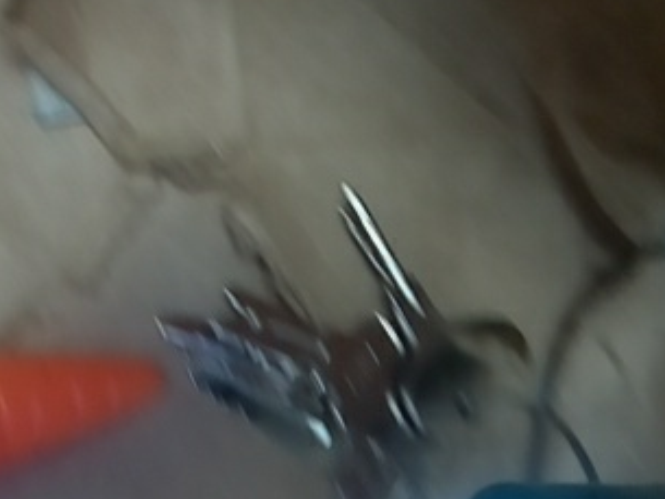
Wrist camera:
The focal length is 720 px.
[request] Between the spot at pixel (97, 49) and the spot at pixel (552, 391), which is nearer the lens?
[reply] spot at pixel (97, 49)
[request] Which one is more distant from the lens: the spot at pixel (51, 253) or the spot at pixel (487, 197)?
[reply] spot at pixel (487, 197)
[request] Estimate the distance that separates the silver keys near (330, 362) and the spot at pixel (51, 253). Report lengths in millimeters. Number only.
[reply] 55
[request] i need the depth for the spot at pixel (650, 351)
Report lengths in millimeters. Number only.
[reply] 148
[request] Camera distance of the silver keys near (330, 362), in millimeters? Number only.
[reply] 136
